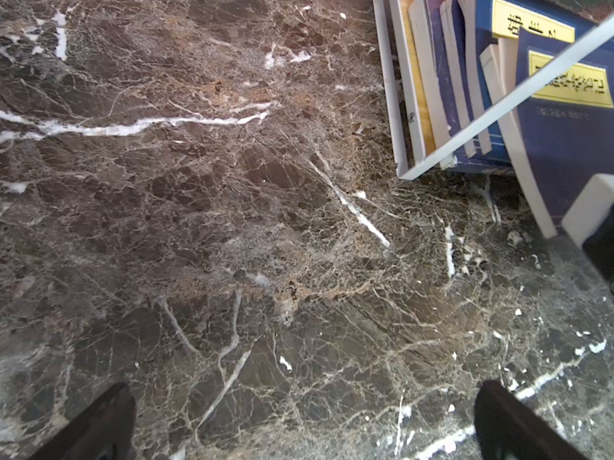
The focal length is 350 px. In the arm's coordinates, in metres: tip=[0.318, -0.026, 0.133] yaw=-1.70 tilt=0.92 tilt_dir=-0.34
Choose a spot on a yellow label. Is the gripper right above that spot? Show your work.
Yellow label: at (578, 86)
Spot straight below the gripper: (240, 386)
Offset right in the picture: about 0.231 m
Offset up in the picture: about 0.188 m
Picture right, in the arm's axes = (cos(yaw), sin(yaw)) = (cos(-1.70), sin(-1.70)) = (-0.129, -0.992)
Picture up, in the arm's axes = (-sin(yaw), cos(yaw)) = (0.992, -0.129)
Move = offset right * picture right + offset up * picture up = 0.231 * (-0.129, -0.992) + 0.188 * (0.992, -0.129) = (0.157, -0.253) m
Target = tip + move = (0.318, -0.026) + (0.157, -0.253) = (0.475, -0.279) m
Length of the move = sqrt(0.157^2 + (-0.253)^2) = 0.298 m
Lined up (within 0.02 m)? 0.298 >= 0.02, so no
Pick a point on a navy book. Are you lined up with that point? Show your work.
Navy book: at (592, 131)
Spot straight below the gripper: (240, 386)
Offset right in the picture: about 0.232 m
Offset up in the picture: about 0.153 m
Picture right, in the arm's axes = (cos(yaw), sin(yaw)) = (cos(-1.70), sin(-1.70)) = (-0.129, -0.992)
Picture up, in the arm's axes = (-sin(yaw), cos(yaw)) = (0.992, -0.129)
Move = offset right * picture right + offset up * picture up = 0.232 * (-0.129, -0.992) + 0.153 * (0.992, -0.129) = (0.122, -0.250) m
Target = tip + move = (0.318, -0.026) + (0.122, -0.250) = (0.440, -0.276) m
Length of the move = sqrt(0.122^2 + (-0.250)^2) = 0.278 m
Lined up (within 0.02 m)? 0.278 >= 0.02, so no
